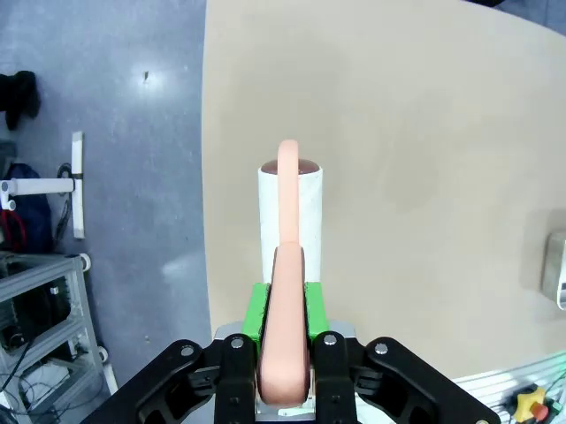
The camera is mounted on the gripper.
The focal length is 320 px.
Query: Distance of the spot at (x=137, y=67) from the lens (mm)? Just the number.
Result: 1196
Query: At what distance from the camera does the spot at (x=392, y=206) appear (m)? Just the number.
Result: 0.398
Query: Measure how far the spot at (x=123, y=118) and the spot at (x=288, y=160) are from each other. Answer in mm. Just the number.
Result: 1306
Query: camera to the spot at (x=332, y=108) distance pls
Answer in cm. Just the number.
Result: 39.0
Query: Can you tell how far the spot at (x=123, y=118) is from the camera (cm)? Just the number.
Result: 121.9
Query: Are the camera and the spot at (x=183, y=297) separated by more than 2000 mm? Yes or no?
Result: No
